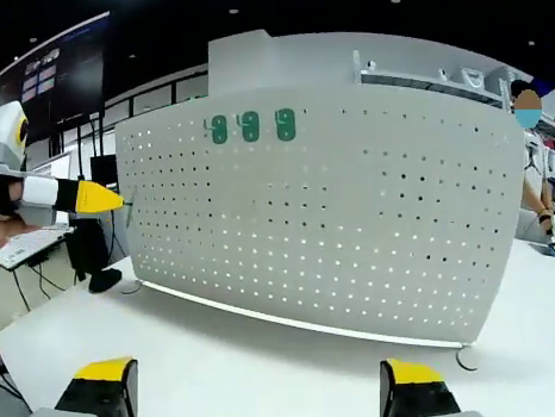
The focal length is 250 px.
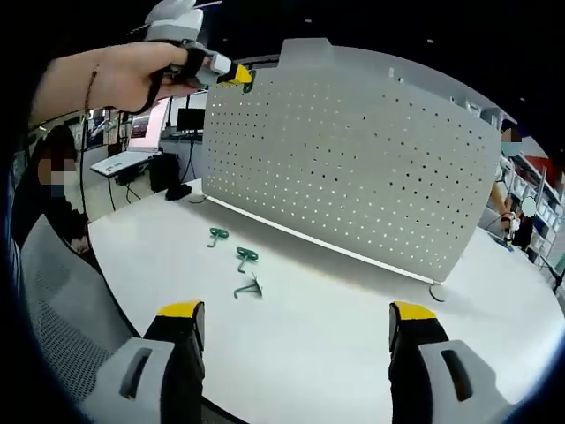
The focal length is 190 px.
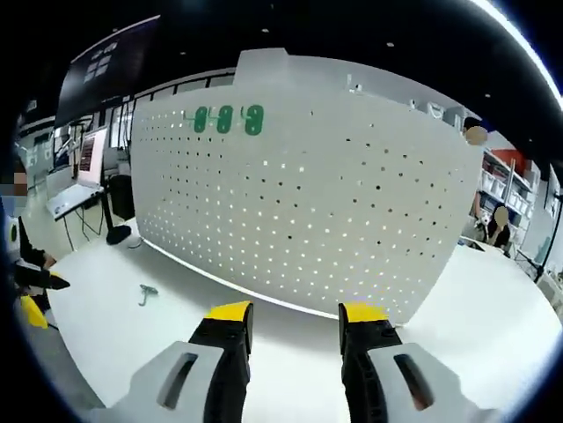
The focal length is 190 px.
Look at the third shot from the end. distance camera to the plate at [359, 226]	32.4 cm
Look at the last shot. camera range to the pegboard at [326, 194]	24.3 cm
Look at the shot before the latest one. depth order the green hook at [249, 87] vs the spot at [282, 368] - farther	the green hook at [249, 87]
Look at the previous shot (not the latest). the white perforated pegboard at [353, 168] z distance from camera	32.8 cm
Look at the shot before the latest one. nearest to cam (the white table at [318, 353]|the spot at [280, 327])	the white table at [318, 353]
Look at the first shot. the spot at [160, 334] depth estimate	34.8 cm
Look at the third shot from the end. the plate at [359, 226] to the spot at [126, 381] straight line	30.9 cm
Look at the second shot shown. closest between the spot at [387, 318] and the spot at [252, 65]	the spot at [387, 318]
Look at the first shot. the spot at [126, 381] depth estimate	6.8 cm
